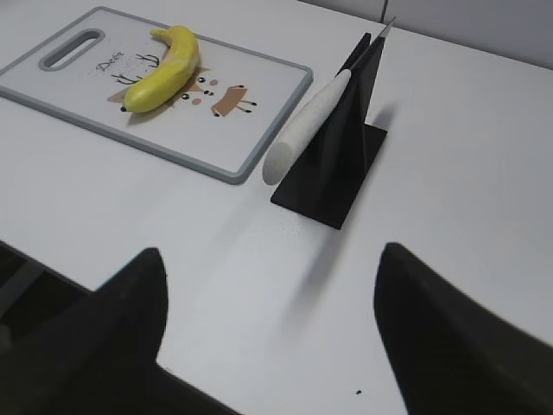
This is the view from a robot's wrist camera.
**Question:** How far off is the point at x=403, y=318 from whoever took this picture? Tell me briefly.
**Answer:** The point at x=403, y=318 sits about 4.0 inches away.

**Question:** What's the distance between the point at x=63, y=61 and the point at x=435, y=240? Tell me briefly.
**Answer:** Best guess: 20.6 inches.

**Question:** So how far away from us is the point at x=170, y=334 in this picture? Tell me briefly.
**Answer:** Depth: 13.9 inches.

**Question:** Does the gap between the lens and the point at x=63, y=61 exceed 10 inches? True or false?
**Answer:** True

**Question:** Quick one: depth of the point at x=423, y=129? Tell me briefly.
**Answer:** Around 20.4 inches.

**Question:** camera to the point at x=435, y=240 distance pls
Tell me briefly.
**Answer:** It's 16.4 inches away.

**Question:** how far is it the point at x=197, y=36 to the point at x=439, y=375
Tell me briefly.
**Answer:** Estimated: 24.2 inches.

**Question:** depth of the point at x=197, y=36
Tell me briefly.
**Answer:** It's 24.4 inches away.

